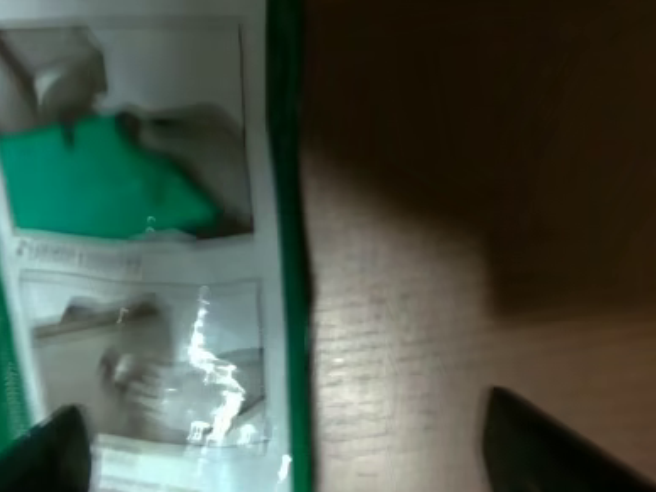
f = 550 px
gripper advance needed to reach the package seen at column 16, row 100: 3.0 centimetres.
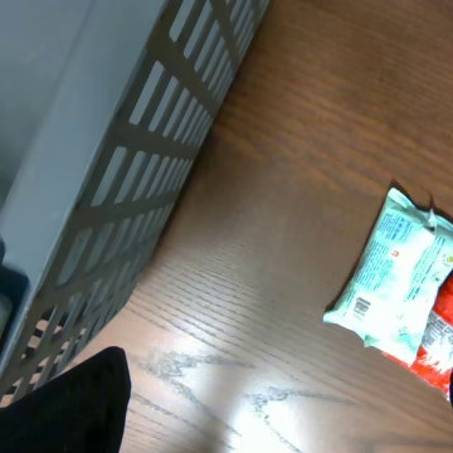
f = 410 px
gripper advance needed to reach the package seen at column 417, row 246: 23.2 centimetres.
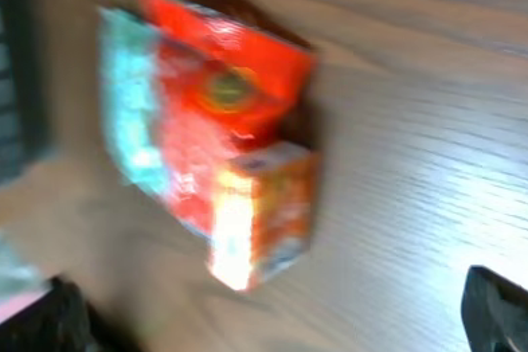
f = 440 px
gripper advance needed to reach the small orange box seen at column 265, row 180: 12.1 centimetres.
